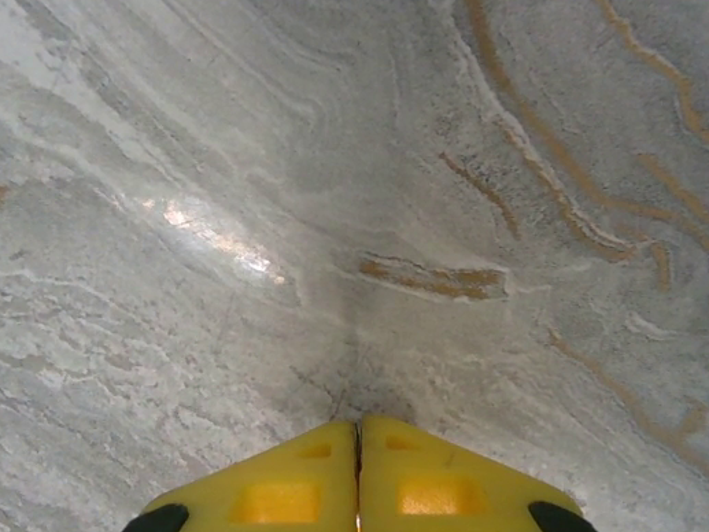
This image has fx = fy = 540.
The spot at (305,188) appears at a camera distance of 3.4 inches.
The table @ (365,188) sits 3.3 inches from the camera.
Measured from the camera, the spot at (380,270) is 3.5 inches away.
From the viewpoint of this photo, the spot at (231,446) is 4.3 inches away.
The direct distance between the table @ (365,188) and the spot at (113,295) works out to 2.0 inches.
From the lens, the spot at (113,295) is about 3.9 inches away.
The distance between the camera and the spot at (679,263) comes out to 3.3 inches.
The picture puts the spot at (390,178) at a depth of 3.3 inches.
